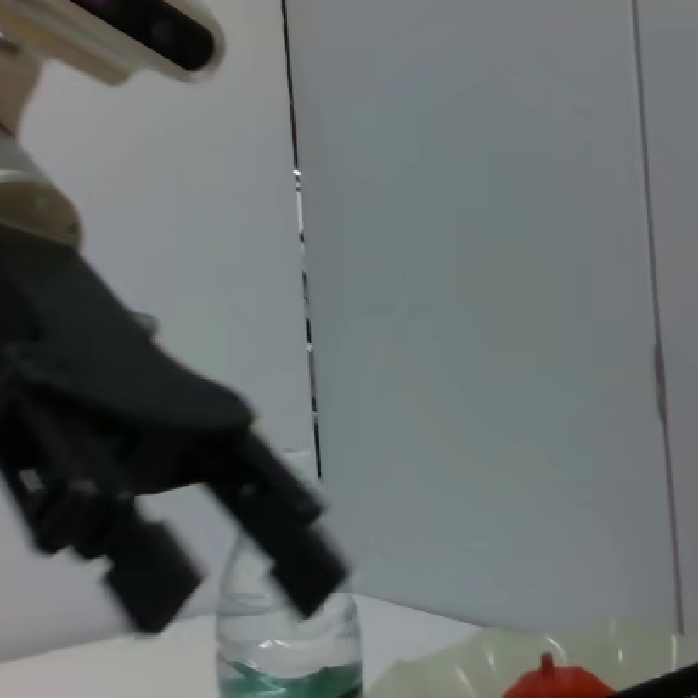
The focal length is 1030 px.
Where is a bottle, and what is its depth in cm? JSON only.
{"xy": [287, 688], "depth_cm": 40.0}
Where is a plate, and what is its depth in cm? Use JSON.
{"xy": [428, 688], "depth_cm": 51.7}
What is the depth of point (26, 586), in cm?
83.8
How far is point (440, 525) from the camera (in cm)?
83.6
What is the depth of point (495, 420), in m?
0.775
